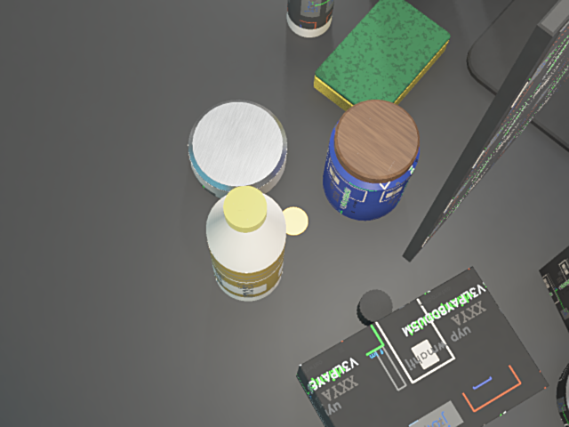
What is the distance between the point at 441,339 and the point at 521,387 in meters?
0.07

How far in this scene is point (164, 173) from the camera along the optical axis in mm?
829

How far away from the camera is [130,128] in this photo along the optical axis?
84.1cm

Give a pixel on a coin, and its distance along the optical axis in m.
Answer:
(295,221), 0.817 m

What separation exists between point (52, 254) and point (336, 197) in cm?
24.9

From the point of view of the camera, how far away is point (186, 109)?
2.779 ft

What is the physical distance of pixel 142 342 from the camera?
78.5 cm

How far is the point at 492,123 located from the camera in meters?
0.47

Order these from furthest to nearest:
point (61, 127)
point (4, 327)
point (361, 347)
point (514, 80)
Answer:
1. point (61, 127)
2. point (4, 327)
3. point (361, 347)
4. point (514, 80)

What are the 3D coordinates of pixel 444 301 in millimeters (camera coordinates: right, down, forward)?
(125, 68, 732)

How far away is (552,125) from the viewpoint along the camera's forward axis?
841mm

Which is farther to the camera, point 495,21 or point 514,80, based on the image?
point 495,21

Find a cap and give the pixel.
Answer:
[373,306]

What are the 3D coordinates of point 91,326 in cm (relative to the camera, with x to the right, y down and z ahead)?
(-16.3, 9.5, 78.8)

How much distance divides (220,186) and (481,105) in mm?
254

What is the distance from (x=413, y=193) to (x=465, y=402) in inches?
7.95

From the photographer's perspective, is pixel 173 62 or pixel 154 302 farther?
pixel 173 62

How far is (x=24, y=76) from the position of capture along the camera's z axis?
85.3 cm

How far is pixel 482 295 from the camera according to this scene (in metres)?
0.73
